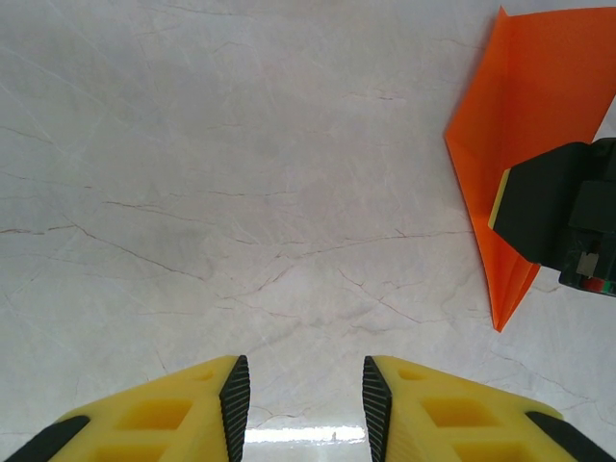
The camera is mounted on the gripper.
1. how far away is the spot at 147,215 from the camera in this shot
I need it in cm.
17.2
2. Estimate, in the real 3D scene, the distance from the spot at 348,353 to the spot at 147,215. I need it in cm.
12.5
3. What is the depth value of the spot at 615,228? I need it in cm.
13.7
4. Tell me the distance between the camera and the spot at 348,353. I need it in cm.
20.3
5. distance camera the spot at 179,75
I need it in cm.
17.9
